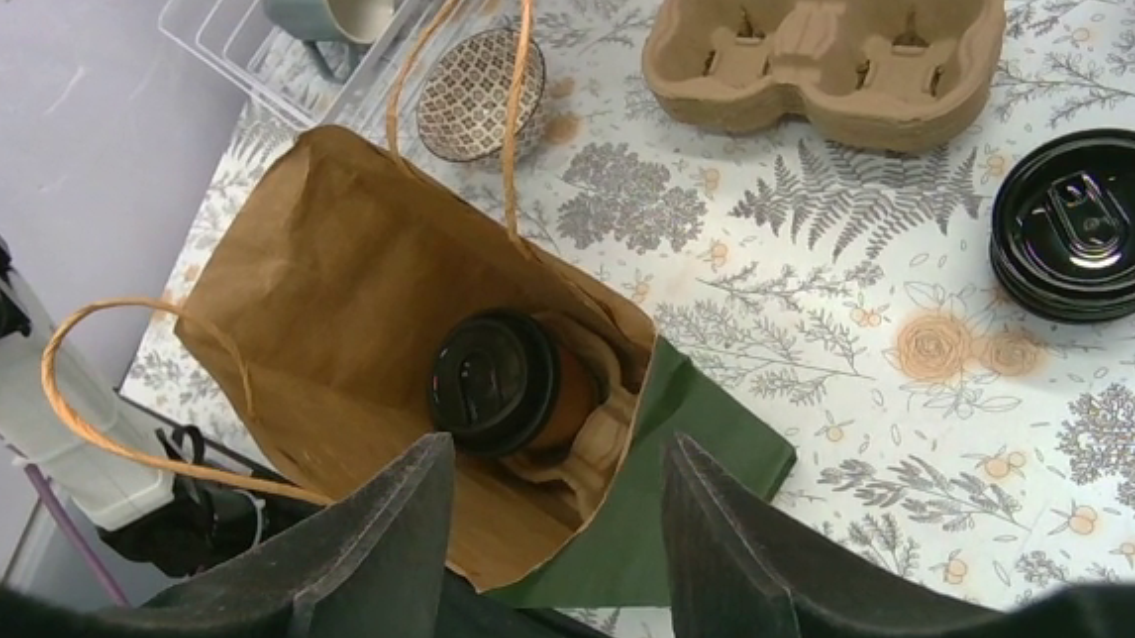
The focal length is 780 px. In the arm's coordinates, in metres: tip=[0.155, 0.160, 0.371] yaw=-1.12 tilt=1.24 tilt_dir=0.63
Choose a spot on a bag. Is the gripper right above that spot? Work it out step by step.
Bag: at (351, 260)
Going straight down, the gripper lands at: (838, 560)
Offset right in the picture ≈ -0.199 m
Offset up in the picture ≈ 0.145 m
Picture right, in the arm's axes = (cos(yaw), sin(yaw)) = (cos(-1.12), sin(-1.12)) = (0.436, -0.900)
Picture up, in the arm's axes = (-sin(yaw), cos(yaw)) = (0.900, 0.436)
Move = offset right × picture right + offset up × picture up = -0.199 × (0.436, -0.900) + 0.145 × (0.900, 0.436) = (0.044, 0.242) m
Target = tip + move = (0.155, 0.160) + (0.044, 0.242) = (0.199, 0.402) m
Distance to move = √(0.044² + 0.242²) = 0.246 m
Lined up (within 0.02 m)? 0.246 ≥ 0.02, so no
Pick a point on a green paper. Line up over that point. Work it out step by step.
Green paper: at (686, 399)
Going straight down, the gripper lands at: (838, 560)
Offset right in the picture ≈ -0.024 m
Offset up in the picture ≈ 0.052 m
Picture right, in the arm's axes = (cos(yaw), sin(yaw)) = (cos(-1.12), sin(-1.12)) = (0.436, -0.900)
Picture up, in the arm's axes = (-sin(yaw), cos(yaw)) = (0.900, 0.436)
Move = offset right × picture right + offset up × picture up = -0.024 × (0.436, -0.900) + 0.052 × (0.900, 0.436) = (0.036, 0.044) m
Target = tip + move = (0.155, 0.160) + (0.036, 0.044) = (0.191, 0.204) m
Distance to move = √(0.036² + 0.044²) = 0.057 m
Lined up to begin with (within 0.02 m)? 0.057 ≥ 0.02, so no
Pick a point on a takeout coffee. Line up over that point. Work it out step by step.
Takeout coffee: at (510, 393)
Going straight down, the gripper lands at: (838, 560)
Offset right in the picture ≈ -0.151 m
Offset up in the picture ≈ 0.088 m
Picture right, in the arm's axes = (cos(yaw), sin(yaw)) = (cos(-1.12), sin(-1.12)) = (0.436, -0.900)
Picture up, in the arm's axes = (-sin(yaw), cos(yaw)) = (0.900, 0.436)
Move = offset right × picture right + offset up × picture up = -0.151 × (0.436, -0.900) + 0.088 × (0.900, 0.436) = (0.013, 0.174) m
Target = tip + move = (0.155, 0.160) + (0.013, 0.174) = (0.168, 0.334) m
Distance to move = √(0.013² + 0.174²) = 0.174 m
Lined up to begin with (within 0.02 m)? 0.174 ≥ 0.02, so no
